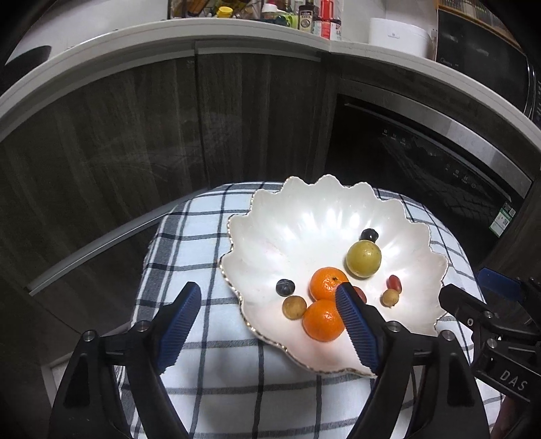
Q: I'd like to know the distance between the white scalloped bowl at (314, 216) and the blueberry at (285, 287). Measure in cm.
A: 13.1 centimeters.
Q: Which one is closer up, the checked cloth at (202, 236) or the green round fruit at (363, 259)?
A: The green round fruit.
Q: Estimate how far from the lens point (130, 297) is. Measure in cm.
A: 48.5 centimeters.
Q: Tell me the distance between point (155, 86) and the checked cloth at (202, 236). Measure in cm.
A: 28.3 centimeters.
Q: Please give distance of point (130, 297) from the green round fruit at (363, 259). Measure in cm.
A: 59.6 centimeters.
